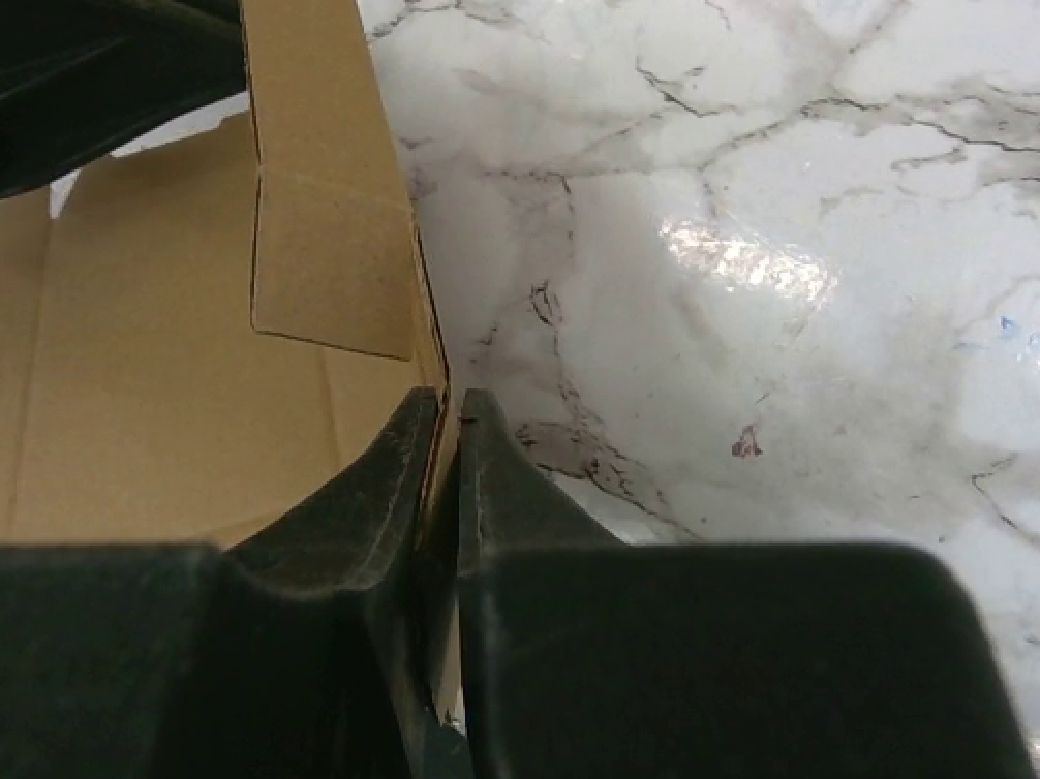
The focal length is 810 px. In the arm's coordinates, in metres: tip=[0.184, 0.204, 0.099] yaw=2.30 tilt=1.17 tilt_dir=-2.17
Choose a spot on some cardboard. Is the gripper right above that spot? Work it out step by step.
Cardboard: pixel (182, 348)
Going straight down, the gripper lands at: (614, 435)
Offset right in the image ≈ -0.106 m
Offset up in the image ≈ 0.025 m
Image right, in the arm's axes = (cos(yaw), sin(yaw)) = (cos(2.30), sin(2.30)) = (-0.666, 0.746)
Image up, in the arm's axes = (-sin(yaw), cos(yaw)) = (-0.746, -0.666)
Move = offset right × image right + offset up × image up = -0.106 × (-0.666, 0.746) + 0.025 × (-0.746, -0.666) = (0.052, -0.096) m
New position = tip + move = (0.184, 0.204) + (0.052, -0.096) = (0.236, 0.108) m
Length of the move = √(0.052² + (-0.096)²) = 0.109 m
Lined up (within 0.02 m)? 0.109 ≥ 0.02, so no
